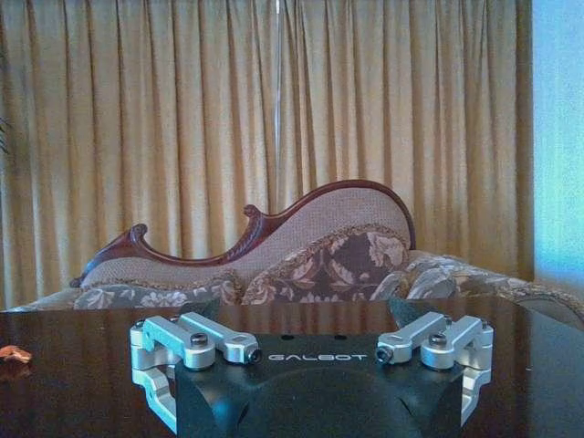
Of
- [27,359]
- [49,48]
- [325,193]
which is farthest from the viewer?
[49,48]

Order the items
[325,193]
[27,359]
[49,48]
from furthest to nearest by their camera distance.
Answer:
[49,48] → [325,193] → [27,359]

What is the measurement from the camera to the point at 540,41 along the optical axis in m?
1.85

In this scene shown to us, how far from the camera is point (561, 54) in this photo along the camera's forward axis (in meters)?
1.71

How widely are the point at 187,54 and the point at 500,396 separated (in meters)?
2.41

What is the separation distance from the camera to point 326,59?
227.7 cm

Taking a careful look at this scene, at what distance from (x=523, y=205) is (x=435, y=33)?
1249 mm

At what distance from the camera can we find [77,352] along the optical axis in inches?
16.58

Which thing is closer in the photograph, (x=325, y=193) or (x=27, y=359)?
(x=27, y=359)

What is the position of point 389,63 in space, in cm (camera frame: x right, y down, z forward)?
(65.0, -102.0, 229.3)

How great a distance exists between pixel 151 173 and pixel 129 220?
336 mm

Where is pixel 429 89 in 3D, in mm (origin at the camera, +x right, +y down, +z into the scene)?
(913, -852, 2301)

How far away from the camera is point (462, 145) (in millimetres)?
2301

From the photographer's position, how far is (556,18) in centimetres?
174.0

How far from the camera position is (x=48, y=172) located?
224.2 centimetres

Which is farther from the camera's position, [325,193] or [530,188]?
[530,188]

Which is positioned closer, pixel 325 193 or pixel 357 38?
pixel 325 193

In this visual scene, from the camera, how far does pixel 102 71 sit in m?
2.22

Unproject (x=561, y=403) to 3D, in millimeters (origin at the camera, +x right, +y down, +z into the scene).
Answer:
(225, 151, 293)

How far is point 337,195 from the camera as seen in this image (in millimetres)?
1752

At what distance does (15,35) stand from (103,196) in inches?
43.96

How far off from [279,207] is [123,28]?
1.49 metres

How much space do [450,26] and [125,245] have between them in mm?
2364
